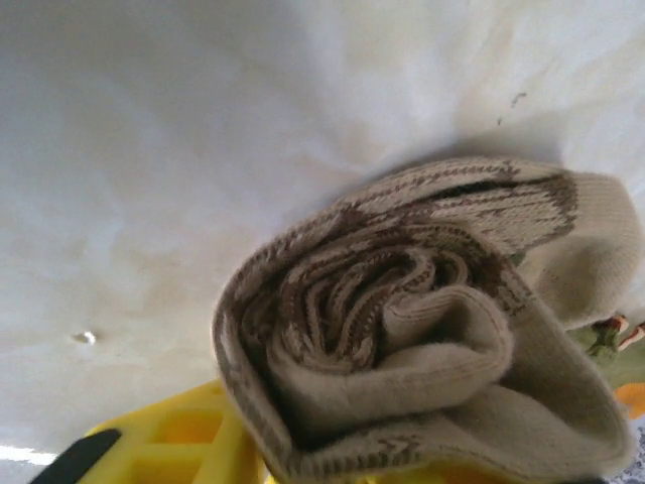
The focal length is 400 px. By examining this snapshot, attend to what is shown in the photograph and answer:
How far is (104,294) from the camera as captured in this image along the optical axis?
0.077 m

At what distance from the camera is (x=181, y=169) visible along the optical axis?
6.6 cm

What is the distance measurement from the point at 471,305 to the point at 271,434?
0.136 feet

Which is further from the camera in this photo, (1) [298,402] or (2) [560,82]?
(2) [560,82]

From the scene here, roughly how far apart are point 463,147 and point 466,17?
1.13 inches

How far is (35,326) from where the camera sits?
2.97 inches

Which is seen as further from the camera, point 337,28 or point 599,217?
point 599,217

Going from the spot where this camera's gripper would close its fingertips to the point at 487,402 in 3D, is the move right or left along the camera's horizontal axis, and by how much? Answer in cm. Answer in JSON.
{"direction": "right", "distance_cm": 2.6}

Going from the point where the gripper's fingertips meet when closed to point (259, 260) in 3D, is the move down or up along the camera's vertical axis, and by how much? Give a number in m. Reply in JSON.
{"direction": "up", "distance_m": 0.031}

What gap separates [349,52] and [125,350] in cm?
7.8

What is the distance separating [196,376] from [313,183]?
2.55 inches

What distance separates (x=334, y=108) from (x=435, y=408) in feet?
0.174

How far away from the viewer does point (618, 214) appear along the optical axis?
97 mm

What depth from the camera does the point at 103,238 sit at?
0.226 ft

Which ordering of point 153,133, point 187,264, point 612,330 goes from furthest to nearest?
point 612,330, point 187,264, point 153,133

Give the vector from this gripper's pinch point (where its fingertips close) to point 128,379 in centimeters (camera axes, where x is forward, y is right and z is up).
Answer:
(0.3, -4.7, 0.1)

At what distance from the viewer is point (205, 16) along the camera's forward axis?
53mm

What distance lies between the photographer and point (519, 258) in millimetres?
104

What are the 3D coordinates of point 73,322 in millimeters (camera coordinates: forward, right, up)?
(79, -49, -15)

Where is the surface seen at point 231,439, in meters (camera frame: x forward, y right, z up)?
(0.062, -0.013, -0.030)

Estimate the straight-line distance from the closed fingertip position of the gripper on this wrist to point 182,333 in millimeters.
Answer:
35

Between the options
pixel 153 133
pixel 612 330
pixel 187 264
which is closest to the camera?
pixel 153 133

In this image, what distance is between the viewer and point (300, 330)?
77 millimetres

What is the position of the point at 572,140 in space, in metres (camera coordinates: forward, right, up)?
(0.105, 0.069, 0.028)

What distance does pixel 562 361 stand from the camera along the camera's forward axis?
67 millimetres

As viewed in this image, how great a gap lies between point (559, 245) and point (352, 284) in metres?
0.060
